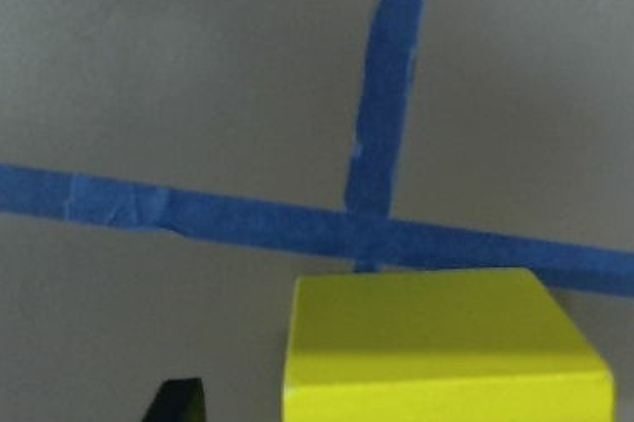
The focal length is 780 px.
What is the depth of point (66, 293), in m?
0.159
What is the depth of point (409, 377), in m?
0.115
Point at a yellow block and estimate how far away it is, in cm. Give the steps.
Pixel: (448, 390)
Edges: (285, 390), (612, 390)
Size in pixels = 612 - 285 = 327 px
Real size: about 4.8 cm
Distance = focal length * real size / size in pixels = 780 * 4.8 / 327 = 11.4 cm
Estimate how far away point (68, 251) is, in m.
0.158
